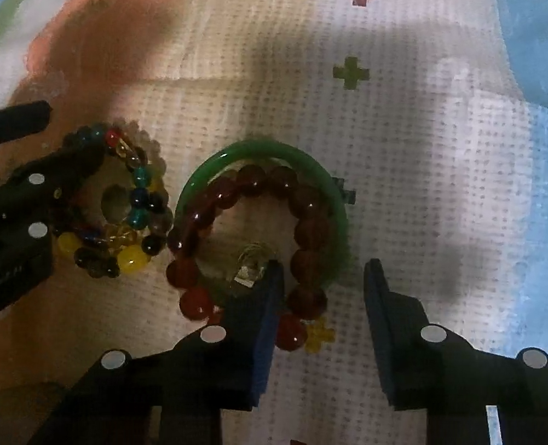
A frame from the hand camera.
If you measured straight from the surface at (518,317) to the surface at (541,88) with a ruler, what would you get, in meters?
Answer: 0.114 meters.
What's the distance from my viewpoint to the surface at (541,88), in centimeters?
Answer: 11.9 centimeters.
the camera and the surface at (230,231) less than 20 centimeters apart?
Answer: Yes.
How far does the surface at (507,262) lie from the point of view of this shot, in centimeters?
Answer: 11.3 centimeters.
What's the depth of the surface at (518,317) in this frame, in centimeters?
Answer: 10.9 centimeters.
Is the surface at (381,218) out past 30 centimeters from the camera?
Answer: No.
